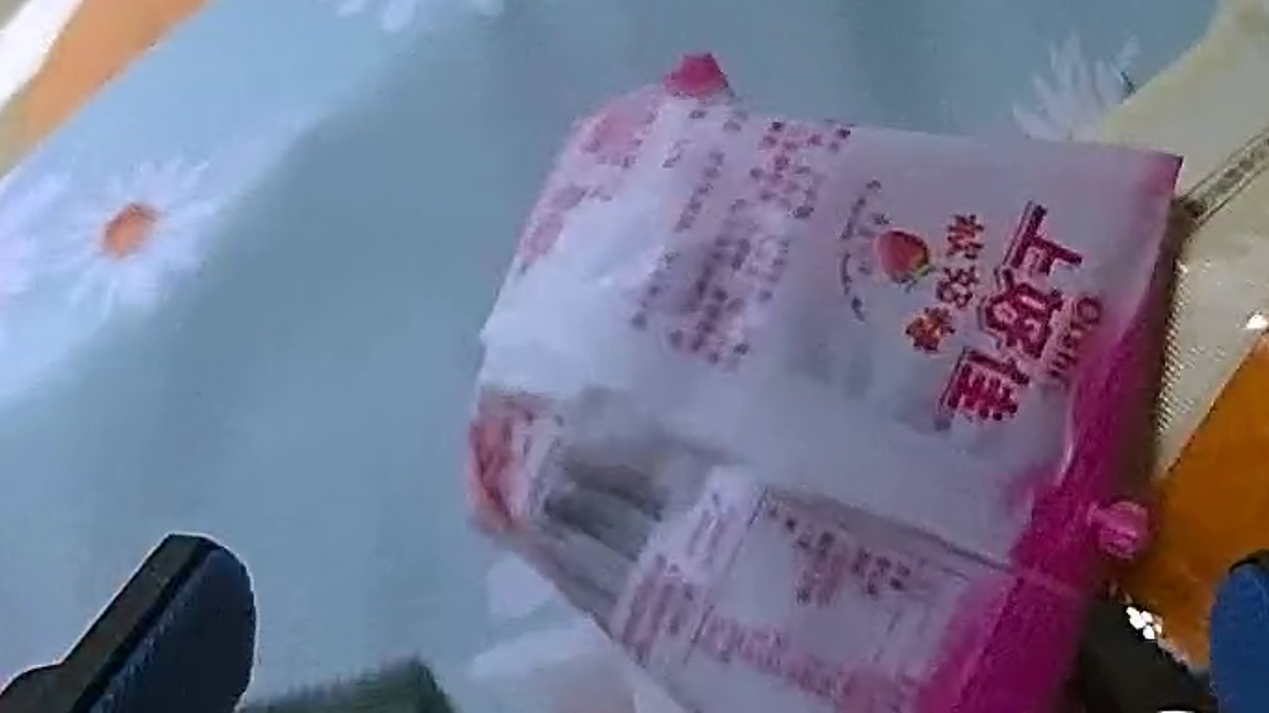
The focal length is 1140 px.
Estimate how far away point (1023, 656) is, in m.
0.134
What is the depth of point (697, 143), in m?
0.146
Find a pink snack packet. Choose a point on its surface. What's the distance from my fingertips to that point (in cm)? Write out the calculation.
Where the fingertips would meet: pixel (729, 528), depth: about 13.1 cm
Pink snack packet: pixel (812, 393), depth: about 13.6 cm
Forward = object depth - fingertip depth = 13.6 - 13.1 = 0.5 cm
Right of the fingertips: about 1.0 cm
Down from the fingertips: about -1.5 cm
Distance = sqrt(forward^2 + right^2 + down^2) = sqrt(0.5^2 + 1.0^2 + (-1.5)^2) = 1.9 cm
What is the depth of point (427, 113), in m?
0.203
